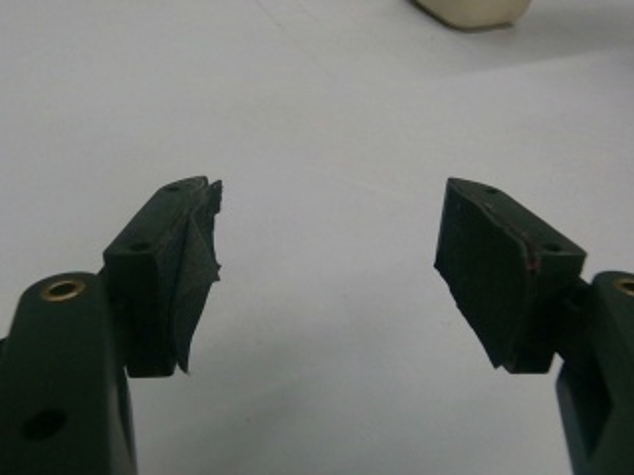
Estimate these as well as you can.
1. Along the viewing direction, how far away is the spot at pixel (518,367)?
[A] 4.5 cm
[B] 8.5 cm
[B]
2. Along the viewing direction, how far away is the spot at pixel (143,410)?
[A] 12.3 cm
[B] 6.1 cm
[A]
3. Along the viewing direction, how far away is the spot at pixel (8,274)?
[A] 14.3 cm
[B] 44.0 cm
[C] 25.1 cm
[A]
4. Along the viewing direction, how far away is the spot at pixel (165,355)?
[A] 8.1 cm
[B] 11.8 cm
[A]
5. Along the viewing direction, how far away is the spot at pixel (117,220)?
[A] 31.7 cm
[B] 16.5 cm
[B]
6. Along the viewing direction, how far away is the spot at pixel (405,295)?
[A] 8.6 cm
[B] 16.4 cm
[B]
